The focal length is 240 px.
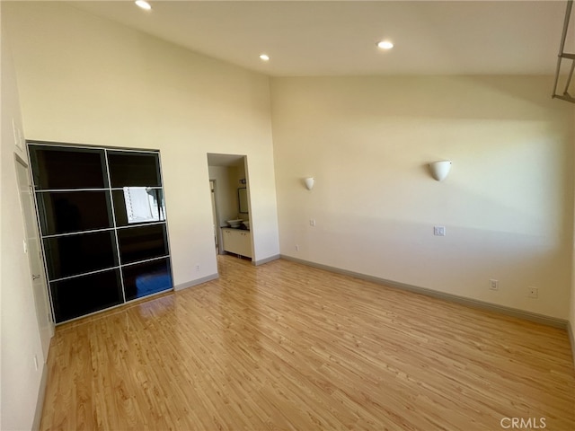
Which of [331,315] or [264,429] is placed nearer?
[264,429]

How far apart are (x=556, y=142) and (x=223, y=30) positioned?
4.05 meters

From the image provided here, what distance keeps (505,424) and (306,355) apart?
1.50 metres

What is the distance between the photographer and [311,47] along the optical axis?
302cm

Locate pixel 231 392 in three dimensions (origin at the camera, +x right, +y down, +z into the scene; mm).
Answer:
(-464, 1467, 2002)

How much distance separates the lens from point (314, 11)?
222cm

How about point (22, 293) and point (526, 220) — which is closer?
point (22, 293)

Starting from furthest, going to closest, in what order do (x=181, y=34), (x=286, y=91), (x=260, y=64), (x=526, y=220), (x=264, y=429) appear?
(x=286, y=91) → (x=260, y=64) → (x=181, y=34) → (x=526, y=220) → (x=264, y=429)

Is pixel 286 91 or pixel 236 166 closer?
pixel 286 91

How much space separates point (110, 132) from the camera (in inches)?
135

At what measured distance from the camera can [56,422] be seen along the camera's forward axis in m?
1.83

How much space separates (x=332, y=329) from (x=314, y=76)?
4.21 m

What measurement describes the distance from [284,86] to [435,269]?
4.40 meters

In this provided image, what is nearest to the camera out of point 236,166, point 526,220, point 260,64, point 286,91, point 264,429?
point 264,429

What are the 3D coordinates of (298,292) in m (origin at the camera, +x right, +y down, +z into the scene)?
(0.18, 1.25, 3.94)

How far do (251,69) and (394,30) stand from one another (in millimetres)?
3396

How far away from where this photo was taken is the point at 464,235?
3191mm

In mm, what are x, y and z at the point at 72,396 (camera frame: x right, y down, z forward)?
(-1826, 1536, 2055)

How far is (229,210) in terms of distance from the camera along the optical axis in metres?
6.97

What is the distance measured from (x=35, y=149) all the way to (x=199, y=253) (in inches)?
102

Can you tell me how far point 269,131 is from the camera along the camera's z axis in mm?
5500

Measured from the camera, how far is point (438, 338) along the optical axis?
258 cm

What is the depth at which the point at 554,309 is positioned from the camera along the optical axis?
2688mm
